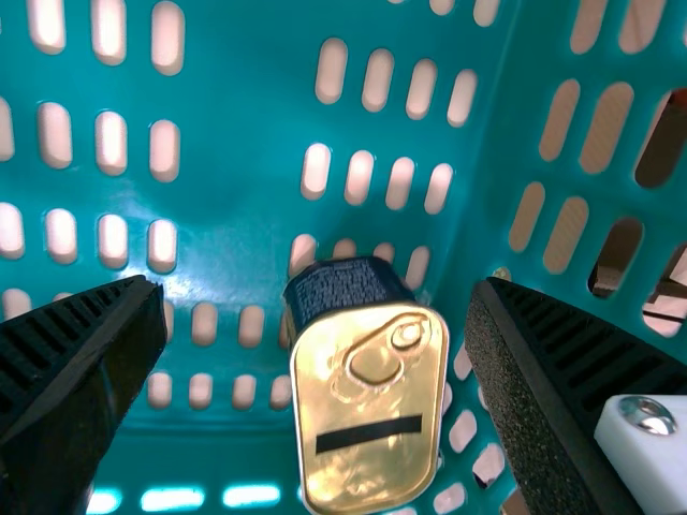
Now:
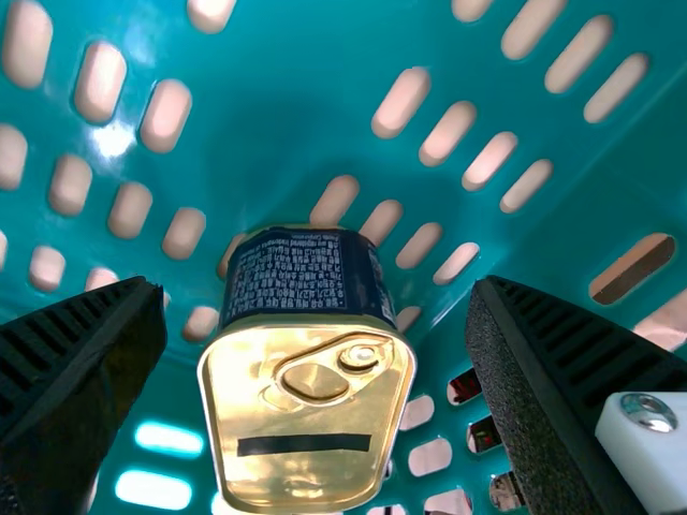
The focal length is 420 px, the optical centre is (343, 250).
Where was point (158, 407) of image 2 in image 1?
[234, 472]
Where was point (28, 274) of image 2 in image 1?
hidden
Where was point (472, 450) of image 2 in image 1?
[487, 407]
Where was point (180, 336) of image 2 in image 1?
[231, 406]
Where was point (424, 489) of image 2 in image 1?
[468, 459]
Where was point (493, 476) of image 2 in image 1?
hidden
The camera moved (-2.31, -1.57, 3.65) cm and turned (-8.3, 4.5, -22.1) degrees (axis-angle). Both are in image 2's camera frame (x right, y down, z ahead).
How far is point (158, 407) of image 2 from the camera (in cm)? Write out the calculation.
In image 1: (234, 472)
Lens distortion: small
With the camera's turn undone = (234, 472) rotated by (8.3, -4.5, 22.1) degrees = (143, 345)
Parallax in y = 345 - 407 = -62 px
Pixels from centre = 345 - 250 = 95 px
Depth = (focal length * move down - pixels from centre * move ahead) / parallax = (420 * (-1.57) - 95 * 3.65) / (-62) = (-659.4 - 346.75) / (-62) = -1006.15 / (-62) = 16.2 cm
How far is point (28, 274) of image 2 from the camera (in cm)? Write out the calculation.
In image 1: hidden, so can't triangulate
Estimated depth: about 14.4 cm
